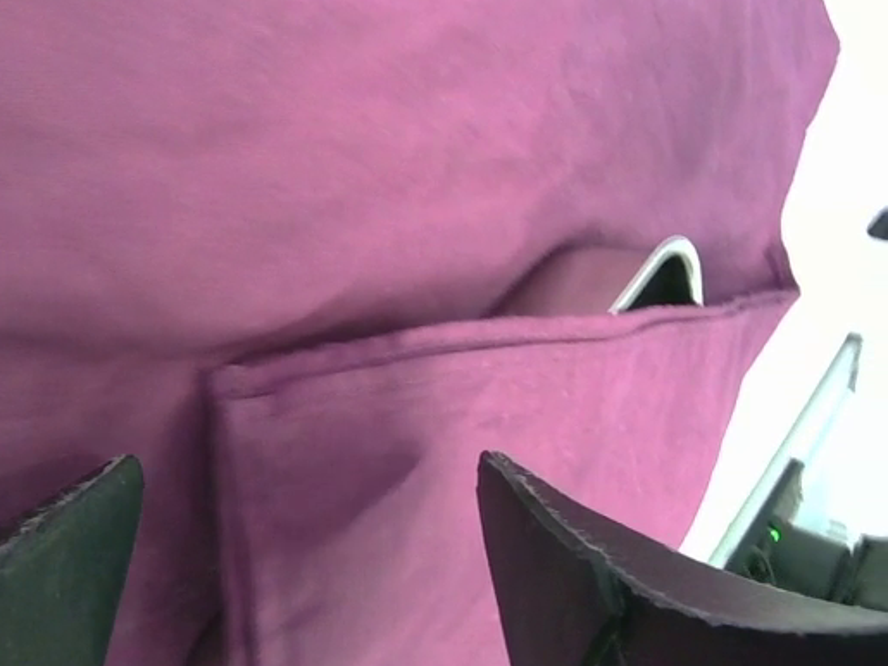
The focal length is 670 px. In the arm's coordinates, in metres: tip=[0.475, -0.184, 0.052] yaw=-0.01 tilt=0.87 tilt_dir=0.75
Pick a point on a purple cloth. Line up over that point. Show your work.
Purple cloth: at (97, 169)
Spot straight below the gripper: (310, 460)
Error right in the image ≈ -0.030 m
Error up in the image ≈ 0.062 m
Image right, in the arm's axes = (cos(yaw), sin(yaw)) = (cos(-0.01), sin(-0.01)) = (1.000, -0.010)
Image up, in the arm's axes = (-sin(yaw), cos(yaw)) = (0.010, 1.000)
Move = error right × image right + error up × image up = -0.030 × (1.000, -0.010) + 0.062 × (0.010, 1.000) = (-0.029, 0.062) m
Goal = tip + move = (0.475, -0.184) + (-0.029, 0.062) = (0.446, -0.122) m
Distance to move = √((-0.029)² + 0.062²) = 0.068 m
Lined up already (within 0.02 m)? 0.068 ≥ 0.02, so no
